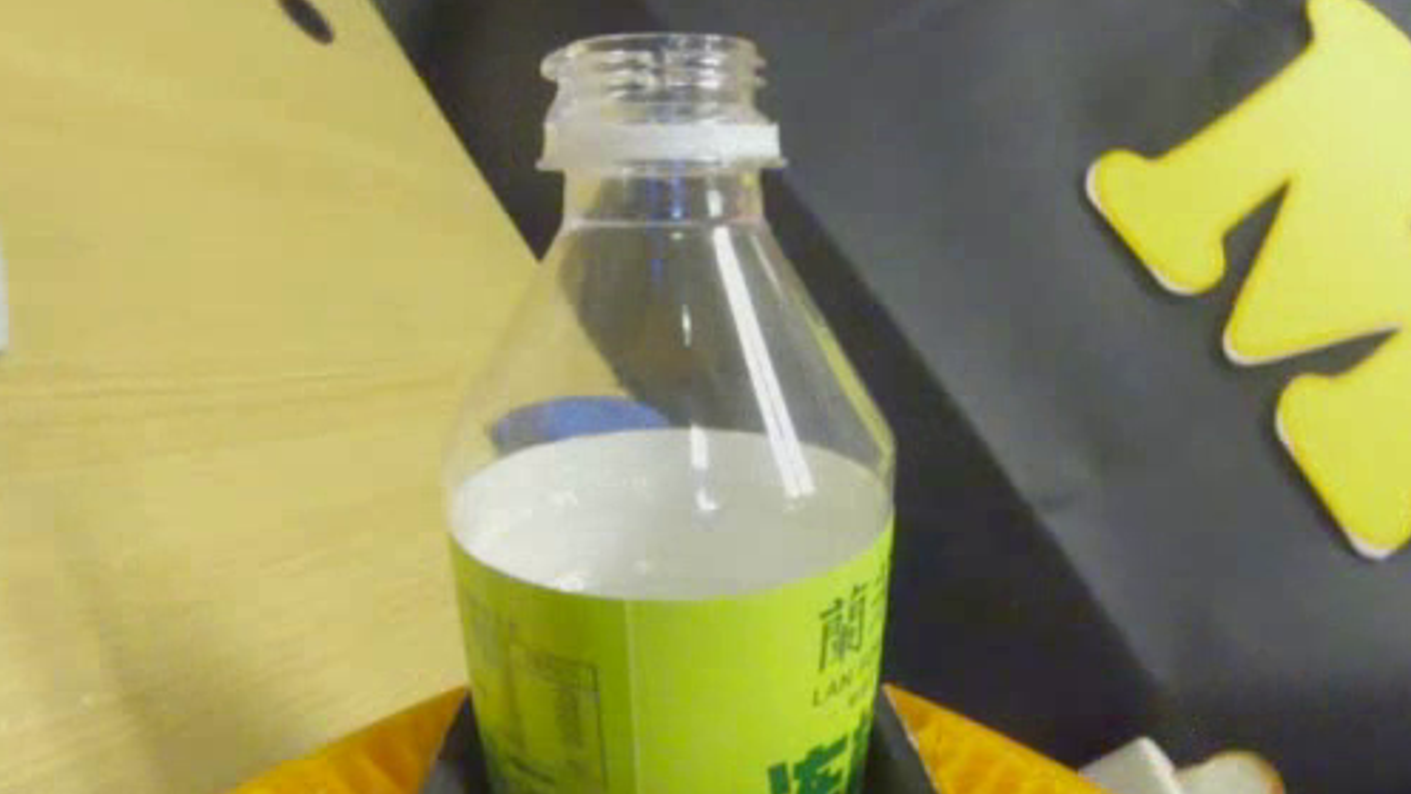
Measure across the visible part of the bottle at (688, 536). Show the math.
Actual size ≈ 5.4 cm
Endpoints: (450, 536), (888, 536)
Size in the image = 888 − 450 = 438 px
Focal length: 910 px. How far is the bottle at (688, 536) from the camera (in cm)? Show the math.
Distance from the camera = focal length × actual size ÷ size in the image = 910 × 5.4 ÷ 438 = 11.2 cm
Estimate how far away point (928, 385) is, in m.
0.573
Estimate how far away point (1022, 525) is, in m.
0.533
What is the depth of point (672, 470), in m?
0.104
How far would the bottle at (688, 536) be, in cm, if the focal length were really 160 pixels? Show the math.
Distance from the camera = focal length × actual size ÷ size in the image = 160 × 5.4 ÷ 438 = 2.0 cm
